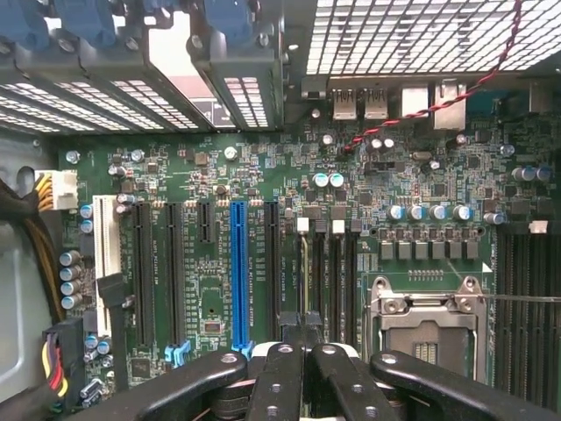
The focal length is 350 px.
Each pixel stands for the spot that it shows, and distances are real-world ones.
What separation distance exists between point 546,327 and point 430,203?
107mm

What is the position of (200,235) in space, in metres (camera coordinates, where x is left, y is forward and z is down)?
(0.048, 0.210, 0.013)

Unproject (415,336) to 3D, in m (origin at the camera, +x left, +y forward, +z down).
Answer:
(-0.086, 0.216, 0.076)

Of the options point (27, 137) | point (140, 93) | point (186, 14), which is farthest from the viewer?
point (27, 137)

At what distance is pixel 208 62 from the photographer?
0.109 m

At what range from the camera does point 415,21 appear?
0.407 ft

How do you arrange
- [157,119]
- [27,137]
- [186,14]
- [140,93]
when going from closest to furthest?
[186,14] → [140,93] → [157,119] → [27,137]

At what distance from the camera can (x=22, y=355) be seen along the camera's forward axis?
0.198m

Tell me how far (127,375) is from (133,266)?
73 millimetres

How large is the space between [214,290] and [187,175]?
75mm

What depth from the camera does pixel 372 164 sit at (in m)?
0.202

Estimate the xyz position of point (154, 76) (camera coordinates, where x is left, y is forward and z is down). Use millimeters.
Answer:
(44, 120, -48)

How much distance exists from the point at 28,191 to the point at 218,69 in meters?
0.162

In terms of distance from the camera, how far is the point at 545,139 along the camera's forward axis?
0.212 meters

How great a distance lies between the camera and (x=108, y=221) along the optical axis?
8.15 inches

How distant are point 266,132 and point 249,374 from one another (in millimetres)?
152

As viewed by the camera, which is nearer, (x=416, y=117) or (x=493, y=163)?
(x=416, y=117)

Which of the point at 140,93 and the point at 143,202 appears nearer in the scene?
the point at 140,93

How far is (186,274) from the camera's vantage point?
8.69 inches

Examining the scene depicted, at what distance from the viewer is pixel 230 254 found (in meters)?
0.214

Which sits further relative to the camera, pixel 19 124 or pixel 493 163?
pixel 493 163

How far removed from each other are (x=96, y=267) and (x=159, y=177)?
6.6 centimetres

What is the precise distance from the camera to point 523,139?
8.37 inches
